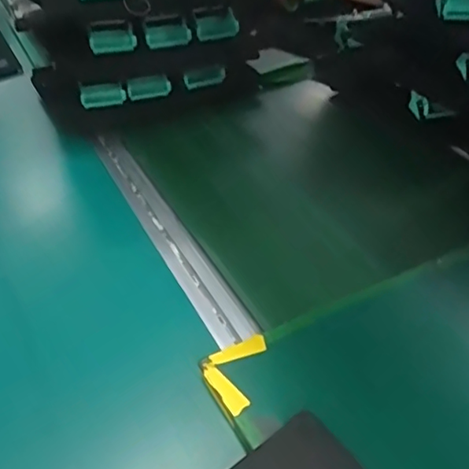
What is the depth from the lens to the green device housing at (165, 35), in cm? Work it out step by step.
Edges: (145, 38), (191, 33)
Real size across the view ~ 7.2 cm
Apparent size = sqrt((191 - 145)**2 + (38 - 33)**2) = 46 px
Focal length ~ 570 px
Depth = focal length * real size / apparent size = 570 * 7.2 / 46 = 89.2 cm
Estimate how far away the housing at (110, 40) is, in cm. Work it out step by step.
Edges: (88, 43), (136, 38)
Real size across the view ~ 7.3 cm
Apparent size = sqrt((136 - 88)**2 + (43 - 38)**2) = 48 px
Depth = focal length * real size / apparent size = 570 * 7.3 / 48 = 86.7 cm
